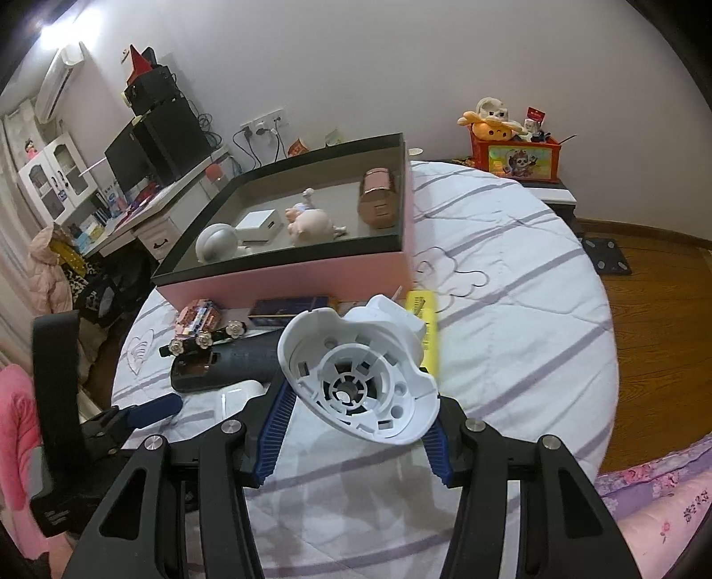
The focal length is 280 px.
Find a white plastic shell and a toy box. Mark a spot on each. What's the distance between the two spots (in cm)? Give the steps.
White plastic shell: pixel (352, 369), depth ~ 10.5 cm
Toy box: pixel (512, 159), depth ~ 73.9 cm
Gap in the image plane ~ 77.9 cm
Depth gap = 73.9 - 10.5 = 63.4 cm
Distance = sqrt(gap in the image plane**2 + depth gap**2) = sqrt(77.9**2 + 63.4**2) = 100.4 cm
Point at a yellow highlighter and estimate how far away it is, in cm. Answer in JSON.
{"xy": [421, 302], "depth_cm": 19.0}
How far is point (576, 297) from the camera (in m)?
0.158
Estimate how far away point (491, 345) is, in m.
0.162
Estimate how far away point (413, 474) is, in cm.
12.7
